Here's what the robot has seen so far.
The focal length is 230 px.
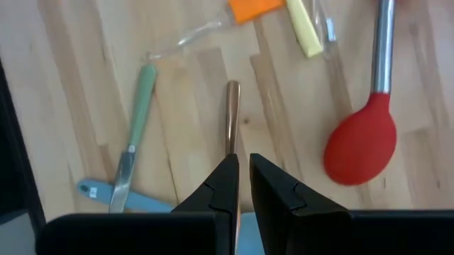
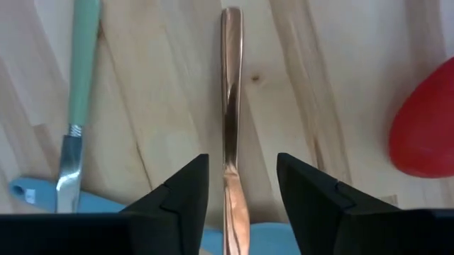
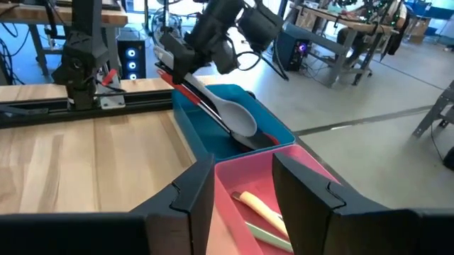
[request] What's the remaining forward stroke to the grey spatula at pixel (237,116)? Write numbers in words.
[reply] thirty-nine centimetres
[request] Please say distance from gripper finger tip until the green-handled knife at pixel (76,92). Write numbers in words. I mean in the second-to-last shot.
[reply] fourteen centimetres
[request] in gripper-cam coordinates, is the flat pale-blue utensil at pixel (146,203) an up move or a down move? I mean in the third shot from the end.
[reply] down
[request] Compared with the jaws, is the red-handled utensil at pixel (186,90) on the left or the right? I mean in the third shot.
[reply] left
